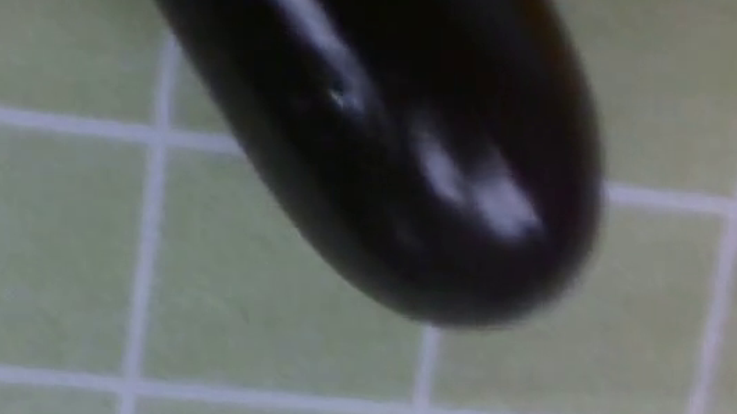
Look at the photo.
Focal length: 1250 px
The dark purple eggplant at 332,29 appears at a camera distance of 0.146 m.
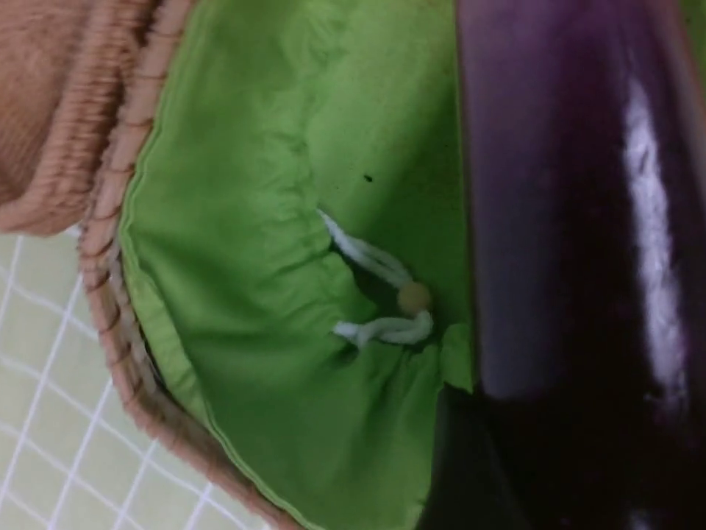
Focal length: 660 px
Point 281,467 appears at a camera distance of 0.200 m.
